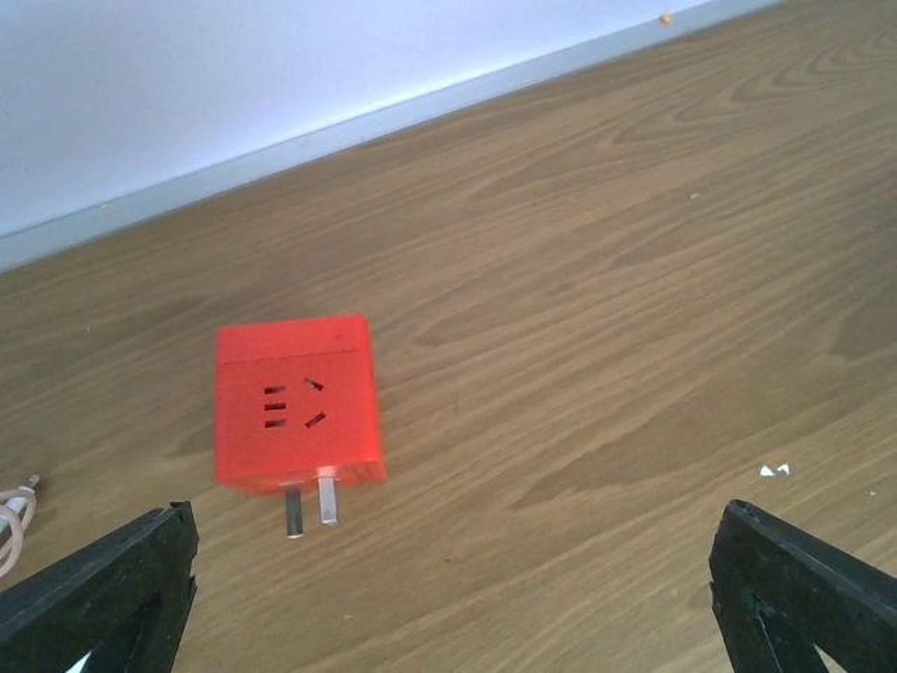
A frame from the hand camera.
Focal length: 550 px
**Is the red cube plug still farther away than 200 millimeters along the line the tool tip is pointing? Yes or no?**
no

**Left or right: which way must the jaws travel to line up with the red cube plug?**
It's left for the red cube plug.

